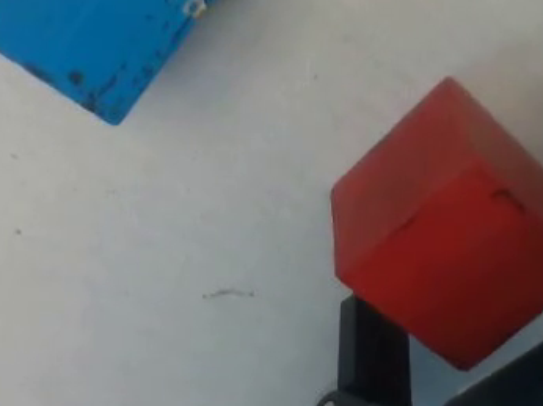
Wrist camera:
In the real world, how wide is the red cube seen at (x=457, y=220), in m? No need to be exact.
I'd estimate 0.07 metres.
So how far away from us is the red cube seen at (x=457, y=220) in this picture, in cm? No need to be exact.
Looks like 24 centimetres.
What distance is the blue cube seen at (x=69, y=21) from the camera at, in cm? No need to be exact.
Looks like 20 centimetres.
